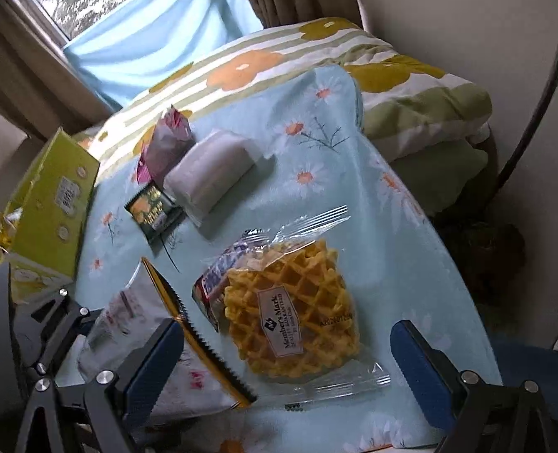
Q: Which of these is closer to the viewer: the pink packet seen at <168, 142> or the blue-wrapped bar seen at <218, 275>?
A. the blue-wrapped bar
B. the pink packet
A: A
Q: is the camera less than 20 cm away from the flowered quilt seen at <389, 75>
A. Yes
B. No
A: B
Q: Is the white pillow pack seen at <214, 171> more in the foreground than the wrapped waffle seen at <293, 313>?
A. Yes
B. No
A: B
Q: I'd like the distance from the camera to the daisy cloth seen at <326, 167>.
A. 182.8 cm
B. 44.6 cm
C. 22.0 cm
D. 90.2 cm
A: C
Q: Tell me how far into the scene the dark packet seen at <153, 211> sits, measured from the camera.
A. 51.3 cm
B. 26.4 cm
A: B
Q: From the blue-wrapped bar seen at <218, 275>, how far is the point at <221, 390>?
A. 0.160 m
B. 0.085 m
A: B
